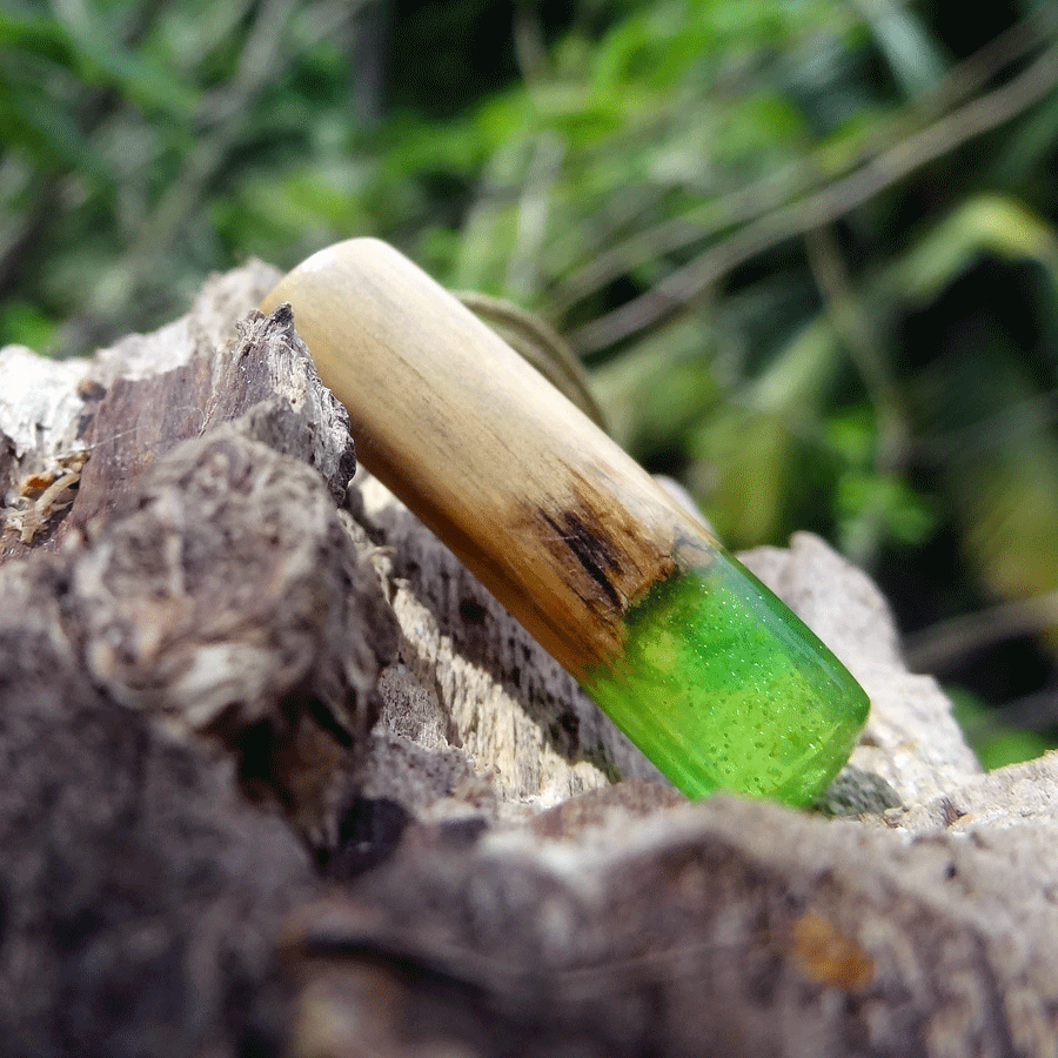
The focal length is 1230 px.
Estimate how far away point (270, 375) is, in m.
0.07
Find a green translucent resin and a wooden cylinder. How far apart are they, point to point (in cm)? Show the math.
Green translucent resin: at (730, 688), depth ≈ 6.9 cm
Wooden cylinder: at (488, 450), depth ≈ 7.1 cm
Difference in the image plane ≈ 1.9 cm
Depth difference = 7.1 - 6.9 = 0.2 cm
Straight-line distance = sqrt(difference in the image plane^2 + depth difference^2) = sqrt(1.9^2 + 0.2^2) = 1.9 cm
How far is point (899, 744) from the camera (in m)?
0.08
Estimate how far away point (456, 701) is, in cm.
7.7
